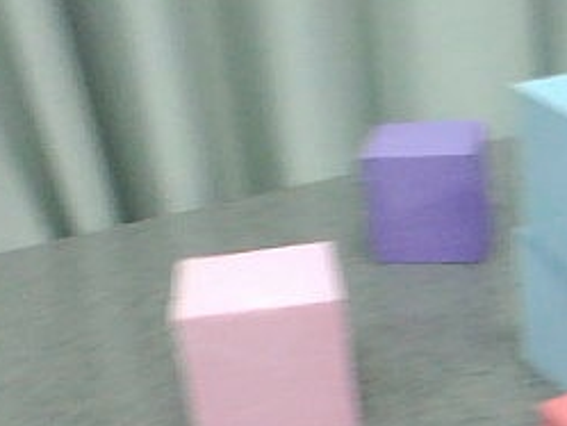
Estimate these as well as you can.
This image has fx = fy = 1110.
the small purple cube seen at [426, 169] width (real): 6.2 centimetres
